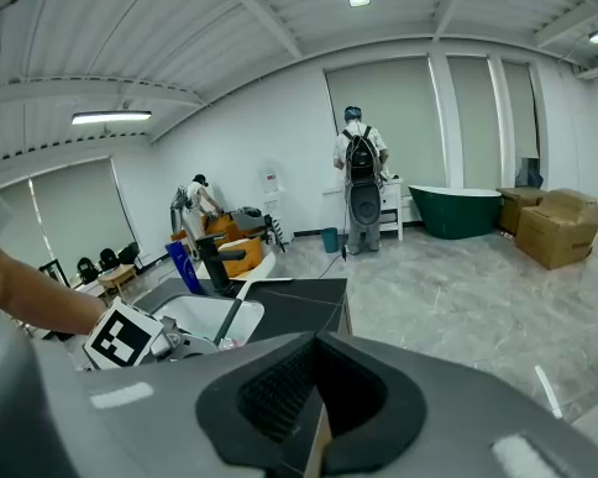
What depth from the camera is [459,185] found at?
2.188 meters

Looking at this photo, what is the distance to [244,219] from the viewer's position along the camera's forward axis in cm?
250.7

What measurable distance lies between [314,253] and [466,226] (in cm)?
208.2

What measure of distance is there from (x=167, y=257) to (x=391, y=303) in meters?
4.955

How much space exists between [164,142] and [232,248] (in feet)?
11.968

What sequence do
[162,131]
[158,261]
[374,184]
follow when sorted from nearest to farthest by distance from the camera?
[374,184] < [162,131] < [158,261]

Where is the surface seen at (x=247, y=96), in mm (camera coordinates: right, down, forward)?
(-931, -2464, 2746)

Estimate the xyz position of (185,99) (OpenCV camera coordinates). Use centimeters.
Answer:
(-199.7, -239.3, 253.0)

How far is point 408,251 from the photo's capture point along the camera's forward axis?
2.025 meters

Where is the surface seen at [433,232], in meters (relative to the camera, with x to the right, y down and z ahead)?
(1.828, -0.086, 2.176)

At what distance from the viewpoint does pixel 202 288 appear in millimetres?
659

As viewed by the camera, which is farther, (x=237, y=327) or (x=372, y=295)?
(x=372, y=295)

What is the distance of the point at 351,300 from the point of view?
5.011ft

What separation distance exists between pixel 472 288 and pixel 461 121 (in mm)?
2478

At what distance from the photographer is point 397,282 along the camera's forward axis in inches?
62.10

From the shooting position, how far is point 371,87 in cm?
221.3

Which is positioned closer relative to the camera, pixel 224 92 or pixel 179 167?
pixel 224 92

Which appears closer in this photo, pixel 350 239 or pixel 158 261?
pixel 350 239

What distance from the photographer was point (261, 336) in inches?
14.80

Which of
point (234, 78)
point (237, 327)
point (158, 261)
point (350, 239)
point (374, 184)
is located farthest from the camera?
point (158, 261)

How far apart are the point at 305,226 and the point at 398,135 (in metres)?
2.165

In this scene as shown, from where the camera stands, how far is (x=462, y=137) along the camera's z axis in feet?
6.466

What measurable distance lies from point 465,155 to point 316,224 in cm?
270.0
